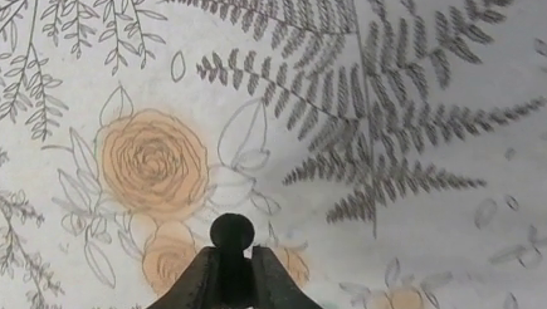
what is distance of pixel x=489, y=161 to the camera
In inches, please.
As far as I can tell, pixel x=489, y=161 is 6.6 in from the camera.
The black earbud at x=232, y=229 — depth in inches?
The distance between the lens and the black earbud at x=232, y=229 is 6.0 in.
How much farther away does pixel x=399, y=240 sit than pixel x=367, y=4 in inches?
The depth of pixel x=399, y=240 exceeds that of pixel x=367, y=4 by 0.9 in.
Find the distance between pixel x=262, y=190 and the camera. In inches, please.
The distance between the camera and pixel x=262, y=190 comes out to 7.1 in.
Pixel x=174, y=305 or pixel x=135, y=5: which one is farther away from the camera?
As for pixel x=174, y=305 and pixel x=135, y=5, the farther away is pixel x=135, y=5.
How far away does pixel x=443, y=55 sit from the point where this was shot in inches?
Looking through the camera, pixel x=443, y=55 is about 6.2 in away.
